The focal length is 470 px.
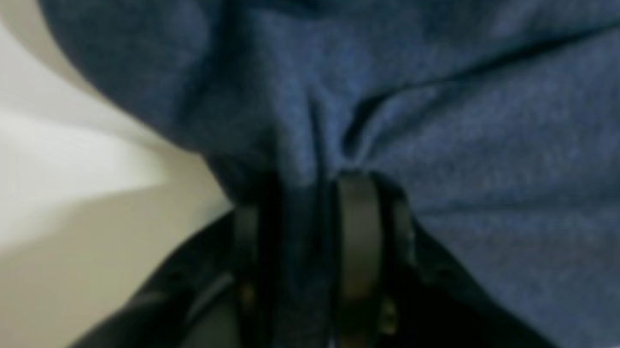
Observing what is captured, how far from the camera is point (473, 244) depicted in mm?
123

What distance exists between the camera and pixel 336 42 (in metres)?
0.115

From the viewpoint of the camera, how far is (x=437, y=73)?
120 mm

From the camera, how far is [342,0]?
0.371 feet

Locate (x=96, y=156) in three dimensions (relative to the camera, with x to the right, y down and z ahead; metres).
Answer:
(-0.054, -0.004, 0.119)

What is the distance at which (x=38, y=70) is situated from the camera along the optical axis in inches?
4.62

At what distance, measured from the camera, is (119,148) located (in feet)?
0.393

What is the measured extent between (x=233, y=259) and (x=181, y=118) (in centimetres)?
4.4

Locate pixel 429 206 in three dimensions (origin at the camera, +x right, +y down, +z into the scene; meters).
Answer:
(0.031, 0.009, 0.120)

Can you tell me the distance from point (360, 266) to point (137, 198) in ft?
0.211

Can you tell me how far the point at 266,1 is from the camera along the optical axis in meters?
0.111

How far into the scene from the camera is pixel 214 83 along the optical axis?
0.113 meters

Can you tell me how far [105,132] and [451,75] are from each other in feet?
0.289

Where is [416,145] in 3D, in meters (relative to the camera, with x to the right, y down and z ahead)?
(0.026, -0.007, 0.113)

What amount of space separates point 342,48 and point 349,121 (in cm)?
1.7

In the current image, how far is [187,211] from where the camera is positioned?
12.2 centimetres
